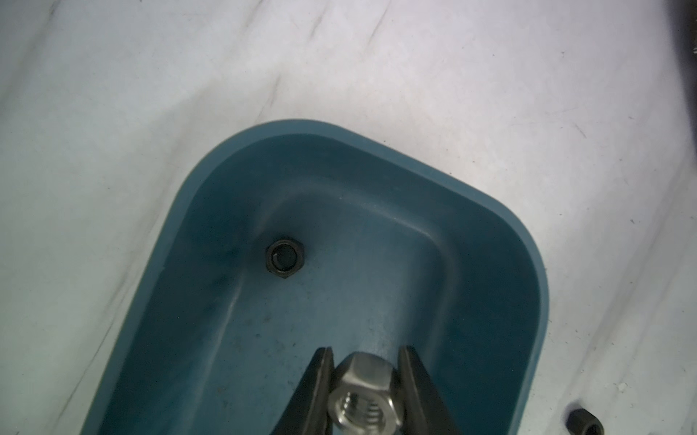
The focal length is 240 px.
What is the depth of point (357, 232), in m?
0.158
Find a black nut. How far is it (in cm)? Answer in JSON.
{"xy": [284, 252], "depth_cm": 14.6}
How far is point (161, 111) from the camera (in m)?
0.141
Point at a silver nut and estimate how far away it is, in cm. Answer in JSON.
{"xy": [364, 404], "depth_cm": 7.4}
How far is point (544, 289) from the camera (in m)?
0.113
